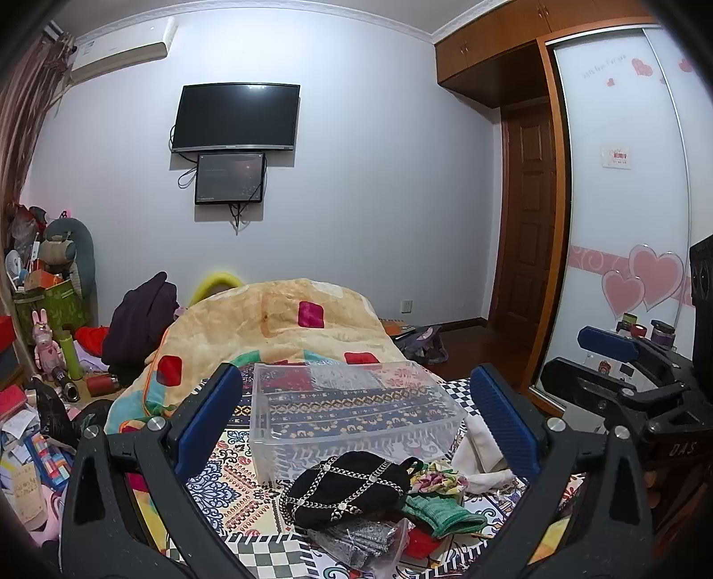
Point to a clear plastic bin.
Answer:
(285,445)

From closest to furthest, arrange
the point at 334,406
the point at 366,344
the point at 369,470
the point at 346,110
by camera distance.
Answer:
the point at 369,470 → the point at 334,406 → the point at 366,344 → the point at 346,110

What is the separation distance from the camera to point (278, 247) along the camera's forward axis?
1.581 metres

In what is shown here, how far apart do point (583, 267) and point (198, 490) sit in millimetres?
1470

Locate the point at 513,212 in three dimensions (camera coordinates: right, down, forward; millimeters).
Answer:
(1309, -635, 1971)

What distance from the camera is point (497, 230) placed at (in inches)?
84.65

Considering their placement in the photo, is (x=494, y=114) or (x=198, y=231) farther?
(x=494, y=114)

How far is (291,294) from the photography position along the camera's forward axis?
0.873 metres

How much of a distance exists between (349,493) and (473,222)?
226.1 cm

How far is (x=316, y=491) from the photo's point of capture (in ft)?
0.650

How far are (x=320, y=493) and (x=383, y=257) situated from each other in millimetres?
1721

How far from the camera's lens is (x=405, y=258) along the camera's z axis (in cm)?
192.6

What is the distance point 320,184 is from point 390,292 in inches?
35.03

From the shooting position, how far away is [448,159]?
1868 mm

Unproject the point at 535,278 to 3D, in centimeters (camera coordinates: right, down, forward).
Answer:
(138.1, -7.6, 179.4)

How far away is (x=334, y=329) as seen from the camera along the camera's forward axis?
0.837 metres

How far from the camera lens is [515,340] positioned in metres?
1.992

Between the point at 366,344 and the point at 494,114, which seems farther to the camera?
the point at 494,114
